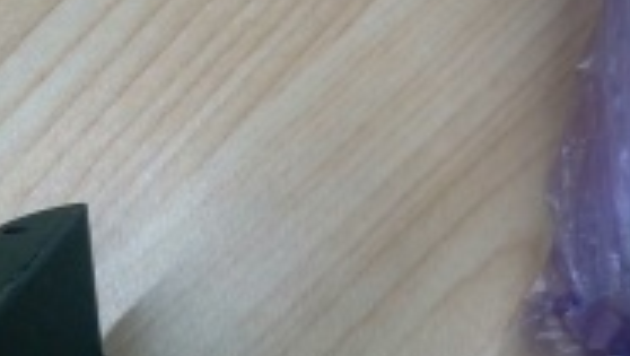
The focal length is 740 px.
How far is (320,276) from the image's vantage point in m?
0.11

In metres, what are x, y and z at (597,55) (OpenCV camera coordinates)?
(0.043, -0.018, 0.113)

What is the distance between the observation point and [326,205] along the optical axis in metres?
0.12

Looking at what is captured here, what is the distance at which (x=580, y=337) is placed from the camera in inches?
3.62

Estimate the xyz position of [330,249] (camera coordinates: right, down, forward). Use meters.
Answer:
(0.002, 0.011, 0.111)

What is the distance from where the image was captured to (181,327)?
0.10 meters

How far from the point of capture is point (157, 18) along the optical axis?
13.5cm

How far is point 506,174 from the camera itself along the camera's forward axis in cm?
11.8

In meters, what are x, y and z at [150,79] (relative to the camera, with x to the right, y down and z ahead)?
(-0.028, -0.017, 0.127)

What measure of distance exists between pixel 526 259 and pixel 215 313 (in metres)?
0.05

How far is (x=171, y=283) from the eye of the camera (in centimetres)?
10.8

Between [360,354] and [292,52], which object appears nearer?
[360,354]

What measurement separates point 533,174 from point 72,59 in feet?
0.26

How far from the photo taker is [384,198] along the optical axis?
11.5cm

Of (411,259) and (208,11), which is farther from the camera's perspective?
(208,11)

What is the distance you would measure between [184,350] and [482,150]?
57 millimetres

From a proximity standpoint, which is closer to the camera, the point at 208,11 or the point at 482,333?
the point at 482,333

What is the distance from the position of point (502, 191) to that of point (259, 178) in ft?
0.13

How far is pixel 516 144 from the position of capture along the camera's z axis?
12.1 cm

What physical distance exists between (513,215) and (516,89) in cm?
2.5
